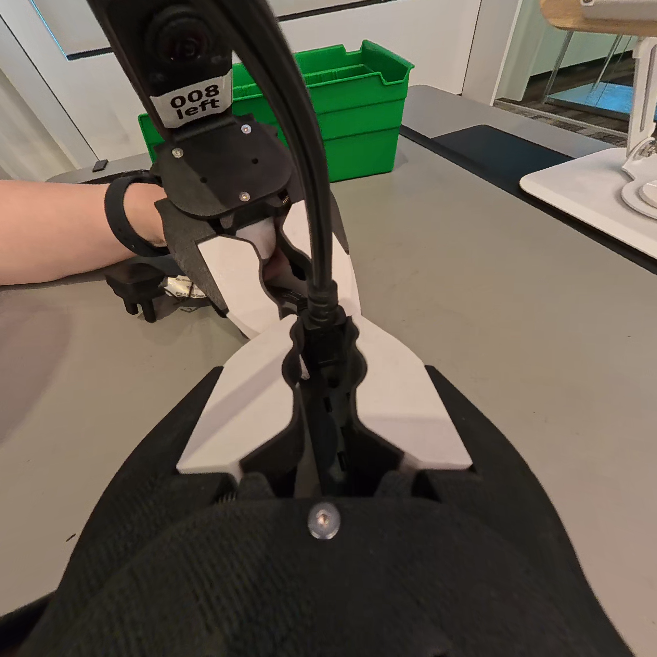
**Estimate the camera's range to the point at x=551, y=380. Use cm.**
approx. 16.9 centimeters

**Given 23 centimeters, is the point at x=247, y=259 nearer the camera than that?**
yes

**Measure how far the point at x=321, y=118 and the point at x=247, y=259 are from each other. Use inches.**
approx. 9.5 inches

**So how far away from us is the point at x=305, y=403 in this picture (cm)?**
approx. 17.6 centimeters

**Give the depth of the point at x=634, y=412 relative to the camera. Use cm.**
approx. 15.3 centimeters

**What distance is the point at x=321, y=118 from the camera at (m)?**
approx. 0.296 meters

